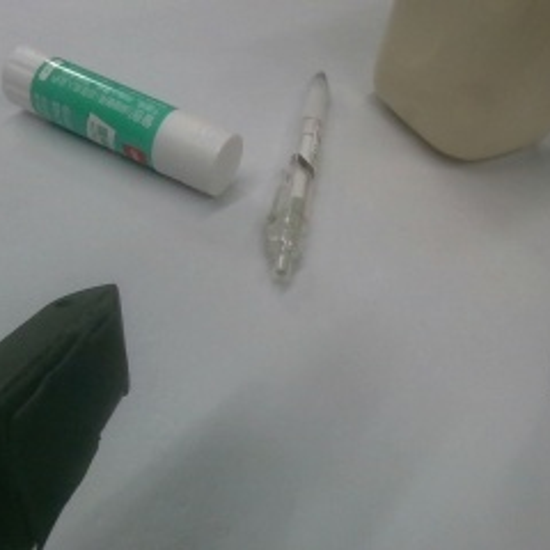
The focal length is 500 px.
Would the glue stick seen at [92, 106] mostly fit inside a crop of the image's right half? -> no
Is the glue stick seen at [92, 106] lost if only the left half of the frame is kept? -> no
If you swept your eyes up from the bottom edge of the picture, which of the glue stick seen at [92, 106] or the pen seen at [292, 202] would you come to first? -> the pen
